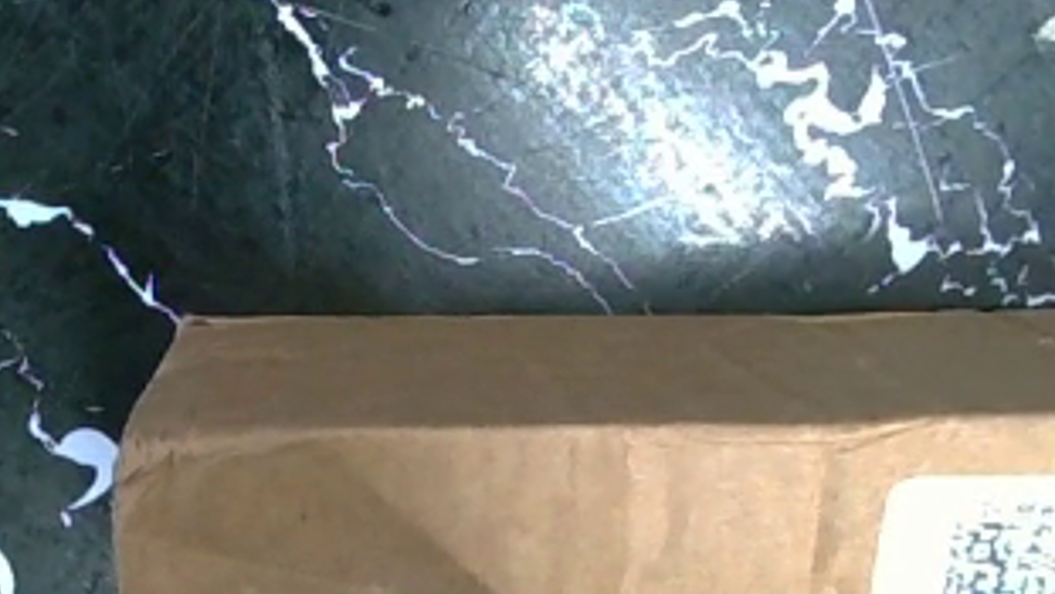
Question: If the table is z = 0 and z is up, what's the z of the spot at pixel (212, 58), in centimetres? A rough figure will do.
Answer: It's 0 cm up.

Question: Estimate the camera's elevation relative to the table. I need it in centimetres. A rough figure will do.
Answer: It's 20 cm up.

